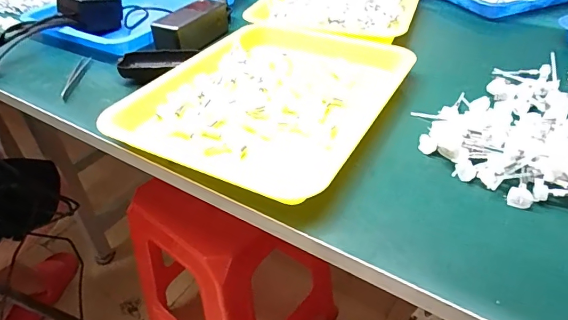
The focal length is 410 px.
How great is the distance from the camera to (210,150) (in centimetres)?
41.9

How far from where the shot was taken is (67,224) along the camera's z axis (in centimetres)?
130.4

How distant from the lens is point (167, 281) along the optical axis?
1026mm

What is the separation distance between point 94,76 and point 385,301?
0.814 meters

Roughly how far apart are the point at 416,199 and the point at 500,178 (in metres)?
0.077

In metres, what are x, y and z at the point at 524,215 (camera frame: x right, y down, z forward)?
(0.204, 0.047, 0.350)

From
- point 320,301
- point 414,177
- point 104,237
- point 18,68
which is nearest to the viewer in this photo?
point 414,177

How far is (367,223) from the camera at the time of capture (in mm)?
349

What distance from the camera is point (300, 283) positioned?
3.057 ft

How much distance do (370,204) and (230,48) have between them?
32.8 cm

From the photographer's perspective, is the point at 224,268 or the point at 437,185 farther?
the point at 224,268

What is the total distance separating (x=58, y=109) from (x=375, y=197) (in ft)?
1.327

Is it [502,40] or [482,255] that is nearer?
[482,255]

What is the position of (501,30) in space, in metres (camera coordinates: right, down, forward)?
(0.344, -0.205, 0.653)

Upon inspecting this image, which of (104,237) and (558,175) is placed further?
(104,237)

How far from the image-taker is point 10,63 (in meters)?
0.603

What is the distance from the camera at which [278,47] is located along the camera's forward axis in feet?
1.927

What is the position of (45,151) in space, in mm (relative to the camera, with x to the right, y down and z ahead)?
(-565, -21, 978)

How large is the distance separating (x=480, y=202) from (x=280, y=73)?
297 mm

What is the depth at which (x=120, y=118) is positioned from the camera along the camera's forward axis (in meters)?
0.447

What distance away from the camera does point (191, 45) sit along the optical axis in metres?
0.626

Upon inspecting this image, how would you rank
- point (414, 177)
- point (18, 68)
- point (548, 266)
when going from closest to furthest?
point (548, 266) → point (414, 177) → point (18, 68)

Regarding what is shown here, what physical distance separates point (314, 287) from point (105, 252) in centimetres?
68.4
